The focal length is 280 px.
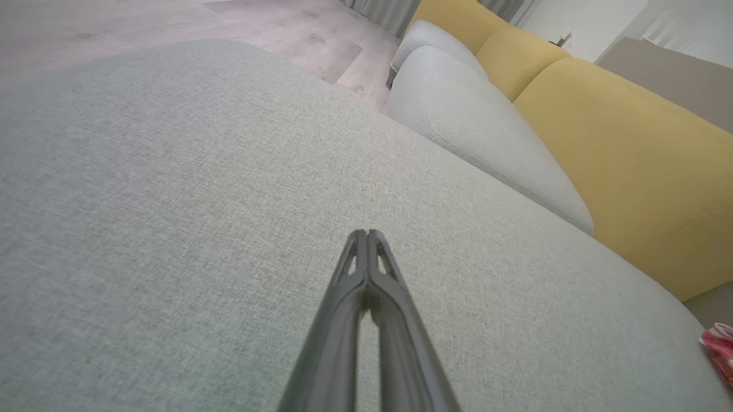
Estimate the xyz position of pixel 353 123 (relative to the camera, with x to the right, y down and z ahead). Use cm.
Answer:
(-1.4, -11.2, 33.0)

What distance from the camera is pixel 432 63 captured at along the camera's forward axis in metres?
1.049

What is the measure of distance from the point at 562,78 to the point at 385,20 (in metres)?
2.553

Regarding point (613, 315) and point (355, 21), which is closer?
point (613, 315)

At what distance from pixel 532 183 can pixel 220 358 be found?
0.695 metres

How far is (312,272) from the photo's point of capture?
0.174 meters

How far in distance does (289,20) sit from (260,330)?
6.797 feet

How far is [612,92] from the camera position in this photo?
924 millimetres

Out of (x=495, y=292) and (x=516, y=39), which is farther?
(x=516, y=39)

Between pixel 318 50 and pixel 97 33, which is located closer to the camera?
pixel 97 33

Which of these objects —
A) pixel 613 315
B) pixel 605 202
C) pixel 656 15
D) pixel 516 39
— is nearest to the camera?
pixel 613 315

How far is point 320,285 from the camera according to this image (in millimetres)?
171

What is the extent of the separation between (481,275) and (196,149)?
24.6 centimetres

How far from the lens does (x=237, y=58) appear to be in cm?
32.8

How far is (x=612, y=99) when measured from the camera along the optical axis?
0.908 m

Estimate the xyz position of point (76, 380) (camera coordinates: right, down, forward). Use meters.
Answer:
(-0.114, 0.064, 0.102)

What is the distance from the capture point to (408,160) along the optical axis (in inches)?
12.75

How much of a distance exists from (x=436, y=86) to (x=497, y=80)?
48.91 inches

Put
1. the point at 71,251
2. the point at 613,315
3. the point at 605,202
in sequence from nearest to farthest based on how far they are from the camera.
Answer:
the point at 71,251, the point at 613,315, the point at 605,202

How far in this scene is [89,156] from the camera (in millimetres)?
160

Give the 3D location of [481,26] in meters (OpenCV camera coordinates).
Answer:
(0.989, -1.641, 2.332)

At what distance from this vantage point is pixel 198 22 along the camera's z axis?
1138 millimetres

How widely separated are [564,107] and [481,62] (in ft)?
4.397
